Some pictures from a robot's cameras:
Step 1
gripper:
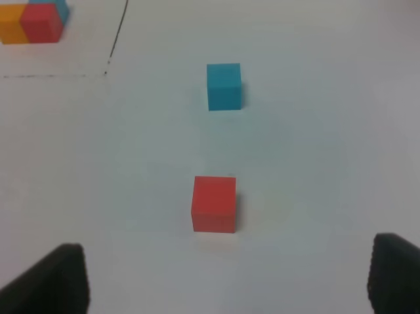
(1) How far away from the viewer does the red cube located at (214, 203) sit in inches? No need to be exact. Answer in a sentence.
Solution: As far as I can tell, the red cube located at (214, 203) is 14 in from the camera.
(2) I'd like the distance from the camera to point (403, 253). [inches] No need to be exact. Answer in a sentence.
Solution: The depth at point (403, 253) is 4 in.
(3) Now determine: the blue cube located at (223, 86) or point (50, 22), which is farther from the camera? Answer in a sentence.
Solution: Of the blue cube located at (223, 86) and point (50, 22), the one with the larger depth is point (50, 22).
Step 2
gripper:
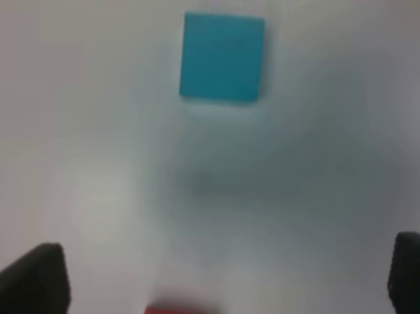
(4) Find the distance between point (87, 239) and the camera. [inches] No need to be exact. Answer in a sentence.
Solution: Measured from the camera, point (87, 239) is 9 in away.
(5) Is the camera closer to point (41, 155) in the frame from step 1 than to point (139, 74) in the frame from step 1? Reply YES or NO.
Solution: YES
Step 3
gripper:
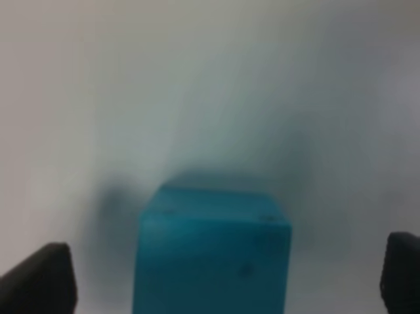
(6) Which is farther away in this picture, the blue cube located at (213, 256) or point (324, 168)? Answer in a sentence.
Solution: Out of the blue cube located at (213, 256) and point (324, 168), the one further from the camera is point (324, 168).
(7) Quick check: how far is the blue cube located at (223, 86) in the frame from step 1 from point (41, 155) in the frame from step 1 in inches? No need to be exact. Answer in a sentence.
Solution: Going straight from the blue cube located at (223, 86) in the frame from step 1 to point (41, 155) in the frame from step 1 covers 8 in.
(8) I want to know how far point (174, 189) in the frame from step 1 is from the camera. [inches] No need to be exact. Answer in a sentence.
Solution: The z-distance from the camera to point (174, 189) in the frame from step 1 is 16 in.
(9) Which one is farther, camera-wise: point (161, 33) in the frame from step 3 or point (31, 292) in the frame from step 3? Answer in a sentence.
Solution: Of the two, point (161, 33) in the frame from step 3 and point (31, 292) in the frame from step 3, the farther is point (161, 33) in the frame from step 3.
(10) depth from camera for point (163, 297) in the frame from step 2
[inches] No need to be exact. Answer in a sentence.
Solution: Point (163, 297) in the frame from step 2 sits 9 in from the camera.
